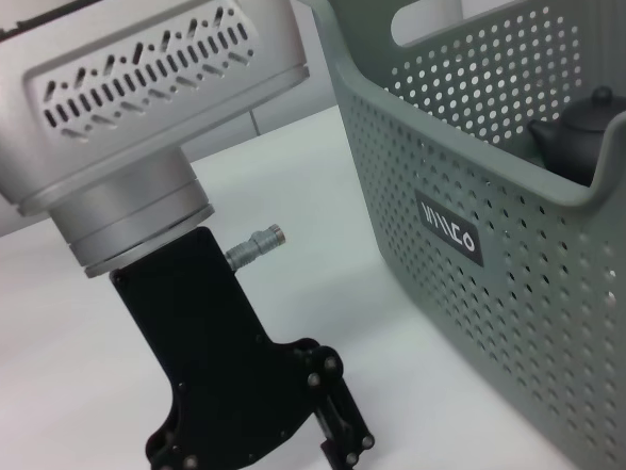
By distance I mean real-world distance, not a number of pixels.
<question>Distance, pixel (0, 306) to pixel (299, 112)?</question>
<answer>37.6 centimeters.</answer>
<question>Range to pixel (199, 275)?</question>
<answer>24.2 centimeters.</answer>
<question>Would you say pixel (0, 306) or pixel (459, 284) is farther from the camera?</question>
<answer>Pixel (0, 306).</answer>
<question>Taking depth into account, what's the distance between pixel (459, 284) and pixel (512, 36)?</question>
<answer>22.9 centimeters.</answer>
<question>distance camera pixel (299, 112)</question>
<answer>75.1 centimeters.</answer>
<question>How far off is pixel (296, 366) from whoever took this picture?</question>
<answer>26.3 centimeters.</answer>
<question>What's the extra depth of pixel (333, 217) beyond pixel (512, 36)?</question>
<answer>7.2 centimeters.</answer>
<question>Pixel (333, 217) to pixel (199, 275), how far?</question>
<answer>29.6 centimeters.</answer>
